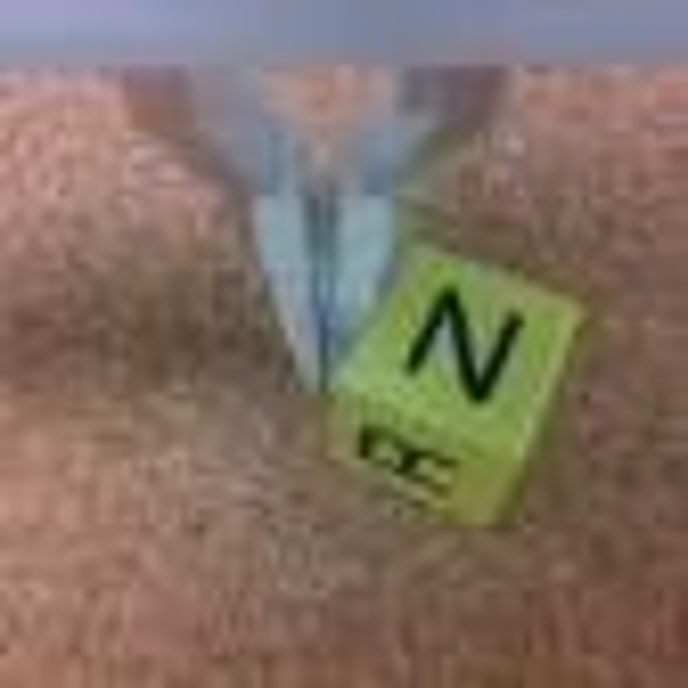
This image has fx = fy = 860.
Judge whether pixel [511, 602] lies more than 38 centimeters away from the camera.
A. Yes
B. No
B. No
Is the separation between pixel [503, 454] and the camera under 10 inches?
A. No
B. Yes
B. Yes
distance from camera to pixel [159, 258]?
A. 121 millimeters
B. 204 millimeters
B. 204 millimeters
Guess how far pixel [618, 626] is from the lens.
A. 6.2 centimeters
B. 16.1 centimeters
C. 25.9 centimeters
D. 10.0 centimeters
B. 16.1 centimeters
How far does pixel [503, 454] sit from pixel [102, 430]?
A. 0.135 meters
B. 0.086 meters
B. 0.086 meters
